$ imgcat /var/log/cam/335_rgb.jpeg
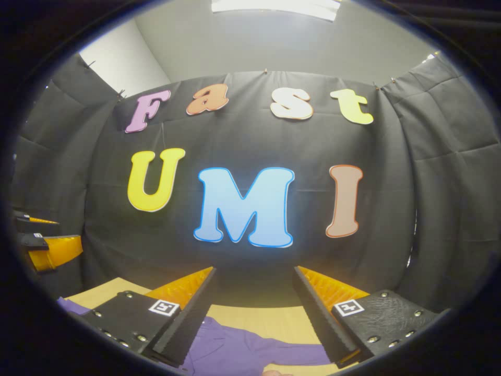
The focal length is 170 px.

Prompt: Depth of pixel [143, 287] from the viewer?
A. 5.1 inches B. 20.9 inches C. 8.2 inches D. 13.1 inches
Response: B

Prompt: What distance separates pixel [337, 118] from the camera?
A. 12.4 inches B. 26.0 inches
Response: B

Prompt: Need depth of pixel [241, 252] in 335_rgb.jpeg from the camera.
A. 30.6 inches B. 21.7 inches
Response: B

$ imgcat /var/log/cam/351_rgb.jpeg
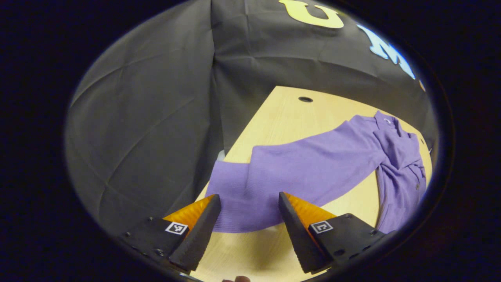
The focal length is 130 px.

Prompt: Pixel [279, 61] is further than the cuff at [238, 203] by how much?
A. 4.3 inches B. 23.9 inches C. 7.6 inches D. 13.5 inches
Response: D

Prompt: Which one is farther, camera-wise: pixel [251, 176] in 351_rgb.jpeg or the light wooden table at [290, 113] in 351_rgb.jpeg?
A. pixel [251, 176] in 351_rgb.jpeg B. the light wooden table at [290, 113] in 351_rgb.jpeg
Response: B

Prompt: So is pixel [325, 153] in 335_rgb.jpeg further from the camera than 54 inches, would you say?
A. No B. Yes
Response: A

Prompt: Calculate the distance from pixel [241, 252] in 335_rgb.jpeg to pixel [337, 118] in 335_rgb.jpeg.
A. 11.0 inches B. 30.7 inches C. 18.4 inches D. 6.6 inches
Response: B

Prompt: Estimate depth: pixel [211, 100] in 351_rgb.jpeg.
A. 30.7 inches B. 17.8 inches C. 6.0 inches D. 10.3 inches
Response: A

